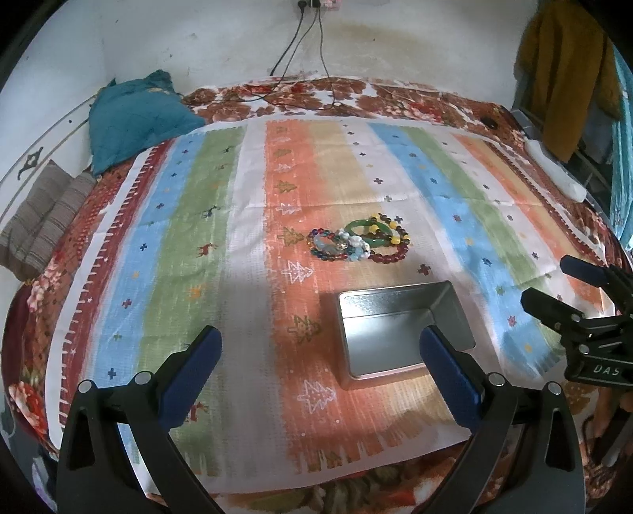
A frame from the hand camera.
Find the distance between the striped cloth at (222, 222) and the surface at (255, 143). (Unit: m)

Around 0.284 m

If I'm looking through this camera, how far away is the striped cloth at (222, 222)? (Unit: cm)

Around 38.4 cm

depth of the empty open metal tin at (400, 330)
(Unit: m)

Around 0.283 m

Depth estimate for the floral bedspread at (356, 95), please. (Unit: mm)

Around 778 mm

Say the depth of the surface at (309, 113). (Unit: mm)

Around 686 mm

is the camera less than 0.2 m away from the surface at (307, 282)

No

